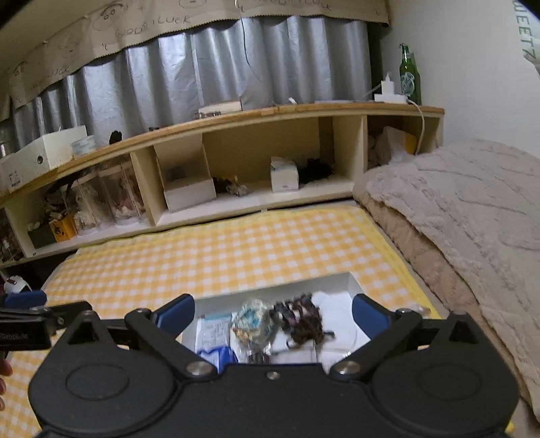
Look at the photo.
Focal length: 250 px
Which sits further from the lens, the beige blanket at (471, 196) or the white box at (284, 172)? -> white box
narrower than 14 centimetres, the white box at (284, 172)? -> Yes.
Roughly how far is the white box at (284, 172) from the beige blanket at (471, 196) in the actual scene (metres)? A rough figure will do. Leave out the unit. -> 0.57
